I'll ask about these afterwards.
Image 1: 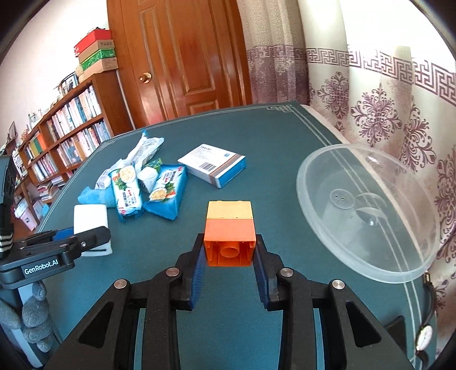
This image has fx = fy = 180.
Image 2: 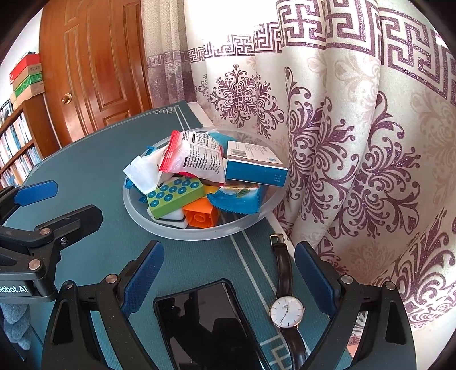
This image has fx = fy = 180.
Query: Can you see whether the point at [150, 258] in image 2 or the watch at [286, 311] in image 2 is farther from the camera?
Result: The watch at [286, 311] in image 2.
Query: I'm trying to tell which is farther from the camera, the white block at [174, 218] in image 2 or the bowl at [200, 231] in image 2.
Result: The white block.
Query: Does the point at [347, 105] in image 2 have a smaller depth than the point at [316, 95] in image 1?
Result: Yes.
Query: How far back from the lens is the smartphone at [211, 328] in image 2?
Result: 11.4 cm.
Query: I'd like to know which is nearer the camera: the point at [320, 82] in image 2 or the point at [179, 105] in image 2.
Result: The point at [320, 82] in image 2.
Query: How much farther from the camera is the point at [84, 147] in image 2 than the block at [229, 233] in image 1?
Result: 30.3 cm.
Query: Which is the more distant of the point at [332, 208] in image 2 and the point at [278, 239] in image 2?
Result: The point at [278, 239] in image 2.
